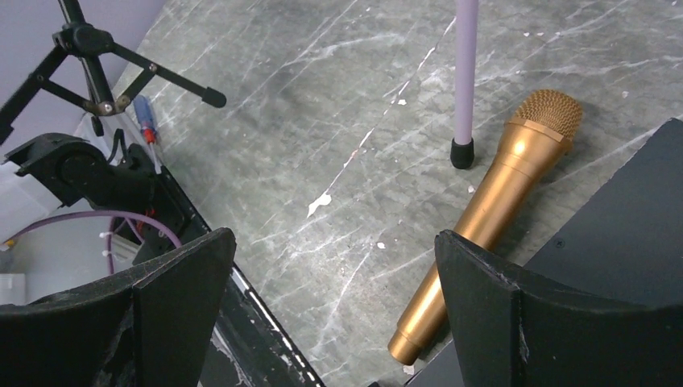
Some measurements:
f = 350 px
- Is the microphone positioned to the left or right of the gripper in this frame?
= right
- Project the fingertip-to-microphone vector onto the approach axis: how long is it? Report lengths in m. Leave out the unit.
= 0.107
